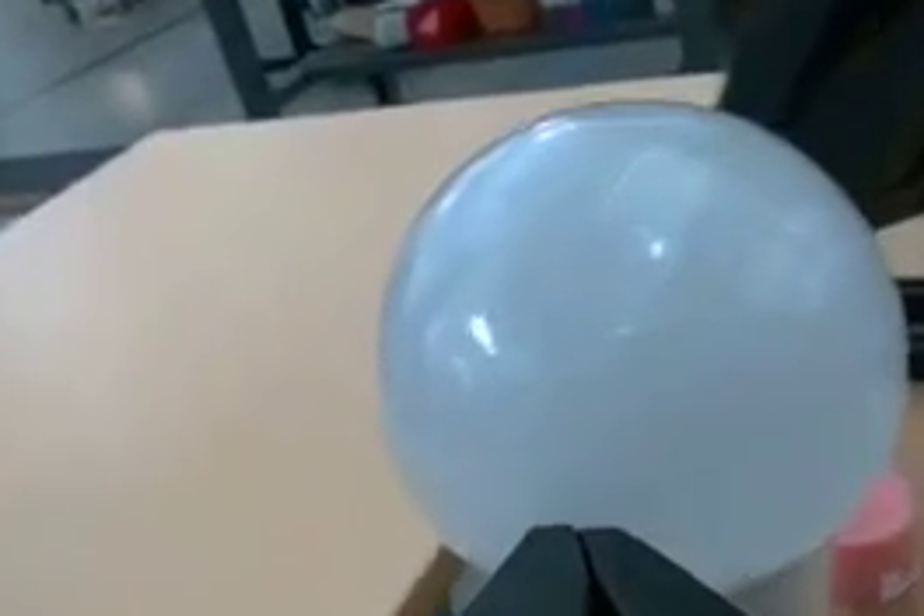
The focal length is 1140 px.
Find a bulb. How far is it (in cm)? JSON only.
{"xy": [645, 313], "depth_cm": 12.1}
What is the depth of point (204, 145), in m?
1.211
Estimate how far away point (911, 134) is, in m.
0.155
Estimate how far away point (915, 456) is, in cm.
51.5
